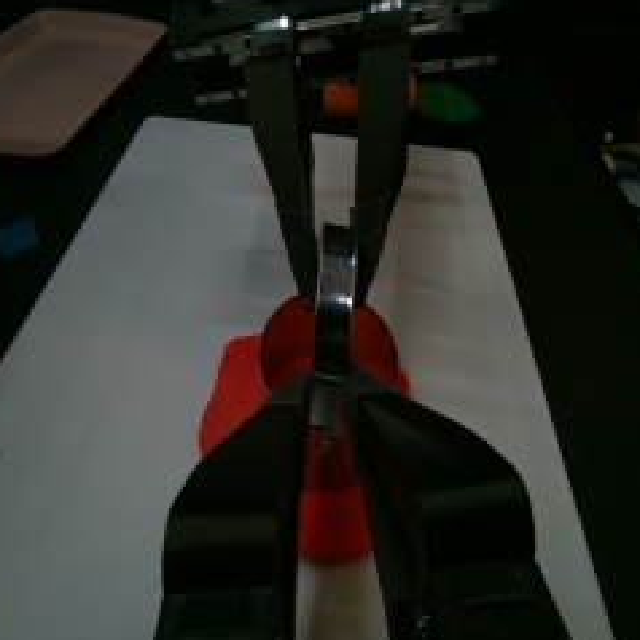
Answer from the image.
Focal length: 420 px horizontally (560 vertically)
What's the distance from my viewpoint to the point at column 33, row 63 (centimetres)? Roughly is fine.
36 cm
What's the distance from my viewpoint to the point at column 619, row 436 (centimetres)? Roughly is fine.
18 cm
What's the distance from my viewpoint to the point at column 466, row 463 (centimetres)? Roughly is fine.
8 cm
What's the distance from my viewpoint to the point at column 205, row 232 (centimetres)? Roughly is fine.
24 cm
